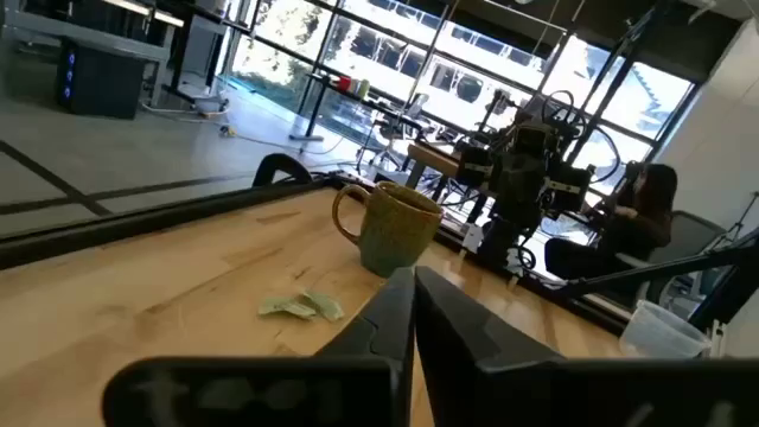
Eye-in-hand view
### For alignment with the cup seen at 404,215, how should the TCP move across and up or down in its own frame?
right by 18 millimetres, then down by 112 millimetres

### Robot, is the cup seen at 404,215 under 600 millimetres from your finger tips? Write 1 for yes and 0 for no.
1

